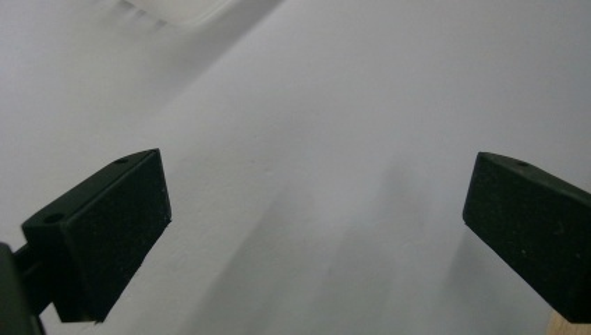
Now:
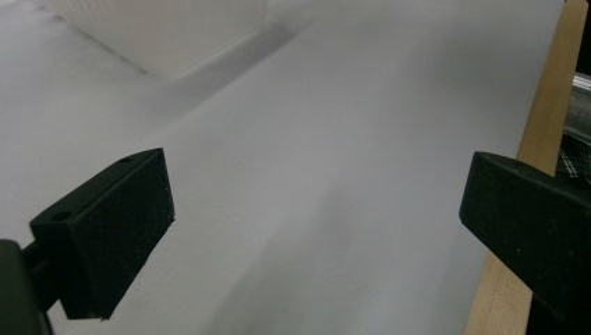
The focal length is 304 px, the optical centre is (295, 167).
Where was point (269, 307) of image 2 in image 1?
[312, 269]
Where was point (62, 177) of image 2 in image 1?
[93, 143]
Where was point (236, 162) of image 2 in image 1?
[266, 112]
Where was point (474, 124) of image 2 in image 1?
[565, 37]
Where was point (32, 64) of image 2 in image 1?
[57, 31]
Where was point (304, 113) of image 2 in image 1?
[341, 49]
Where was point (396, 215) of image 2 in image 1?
[460, 159]
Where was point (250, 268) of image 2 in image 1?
[288, 227]
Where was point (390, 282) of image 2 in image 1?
[455, 238]
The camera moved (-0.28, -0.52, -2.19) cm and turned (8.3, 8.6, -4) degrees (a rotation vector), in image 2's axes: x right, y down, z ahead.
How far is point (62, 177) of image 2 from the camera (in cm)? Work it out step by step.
Match in image 1: (93, 143)
Lens distortion: small
Corrected for the turn = (93, 143) rotated by (-8.3, -8.6, 4) degrees = (22, 169)
Disparity in x = 22 - 62 = -40 px
Pixels from centre = 22 - 295 = -273 px
Depth = (focal length * move right - pixels from centre * move ahead) / disparity = (304 * (-0.28) - (-273) * (-2.19)) / (-40) = (-85.12 - 597.87) / (-40) = -682.99 / (-40) = 17.1 cm
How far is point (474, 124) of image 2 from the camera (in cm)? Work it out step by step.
Match in image 1: (565, 37)
Lens distortion: small
Corrected for the turn = (565, 37) rotated by (-8.3, -8.6, 4) degrees = (489, 112)
Disparity in x = 489 - 474 = 15 px
Pixels from centre = 489 - 295 = 194 px
Depth = (focal length * move right - pixels from centre * move ahead) / disparity = (304 * (-0.28) - 194 * (-2.19)) / 15 = (-85.12 - (-424.86)) / 15 = 339.74 / 15 = 22.6 cm
